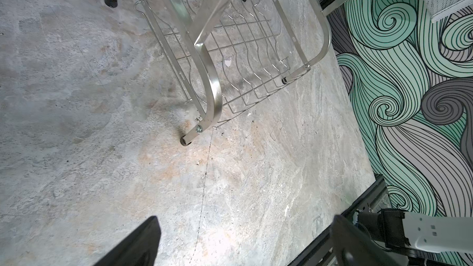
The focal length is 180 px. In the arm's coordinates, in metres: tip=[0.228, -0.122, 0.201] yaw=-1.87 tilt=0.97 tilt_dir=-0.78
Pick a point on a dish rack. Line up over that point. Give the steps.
Dish rack: pixel (211, 27)
Spot straight below the gripper: (165, 204)
Error right in the picture ≈ -0.018 m, after correcting for the viewing angle (in raw pixels, the point is right of the landing spot)
Error up in the picture ≈ 0.135 m
Picture right, in the arm's axes = (cos(yaw), sin(yaw)) = (cos(-1.87), sin(-1.87)) = (-0.295, -0.956)
Picture up, in the arm's axes = (-sin(yaw), cos(yaw)) = (0.956, -0.295)
Move = error right × picture right + error up × picture up = -0.018 × (-0.295, -0.956) + 0.135 × (0.956, -0.295) = (0.134, -0.023) m
Target = tip + move = (0.228, -0.122) + (0.134, -0.023) = (0.362, -0.145) m
Length of the move = √(0.134² + (-0.023)²) = 0.136 m
Lined up to begin with (within 0.02 m)? 0.136 ≥ 0.02, so no
